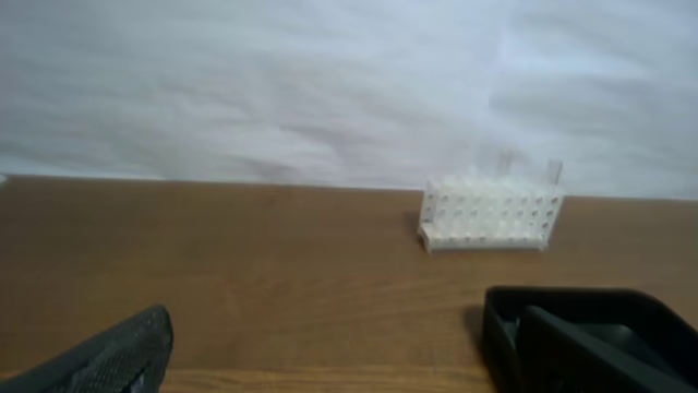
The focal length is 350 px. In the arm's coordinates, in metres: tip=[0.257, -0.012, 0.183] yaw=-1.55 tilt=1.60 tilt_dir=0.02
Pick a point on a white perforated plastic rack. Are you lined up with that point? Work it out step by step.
White perforated plastic rack: pixel (483, 213)
Where the gripper would land, going straight down: below the image
Error right in the image ≈ 0.188 m
Error up in the image ≈ 0.347 m
Image right, in the arm's axes = (cos(yaw), sin(yaw)) = (cos(-1.55), sin(-1.55)) = (0.021, -1.000)
Image up, in the arm's axes = (-sin(yaw), cos(yaw)) = (1.000, 0.021)
Move = error right × image right + error up × image up = 0.188 × (0.021, -1.000) + 0.347 × (1.000, 0.021) = (0.351, -0.181) m
Target = tip + move = (0.257, -0.012) + (0.351, -0.181) = (0.608, -0.193) m
Length of the move = √(0.351² + (-0.181)²) = 0.395 m
Lined up (within 0.02 m)? 0.395 ≥ 0.02, so no
